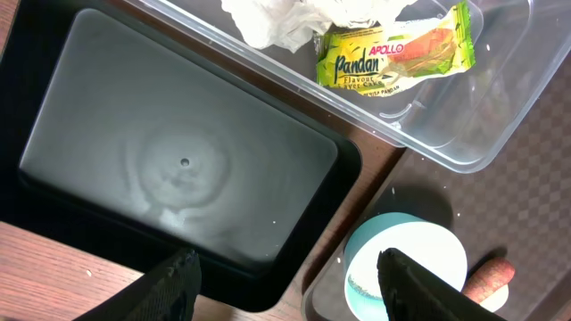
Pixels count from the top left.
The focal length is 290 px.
[INFO] the black tray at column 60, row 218 depth from viewpoint: 25.6 cm
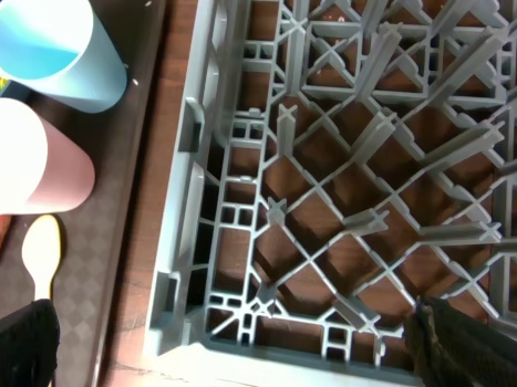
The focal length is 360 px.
[INFO] the grey lattice plastic rack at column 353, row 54 depth from viewpoint: 28.6 cm
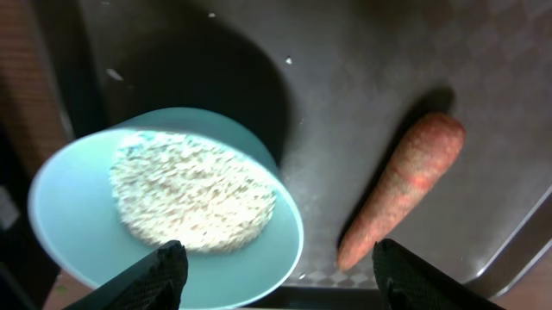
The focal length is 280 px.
[INFO] the carrot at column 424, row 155 depth from viewpoint: 13.5 cm
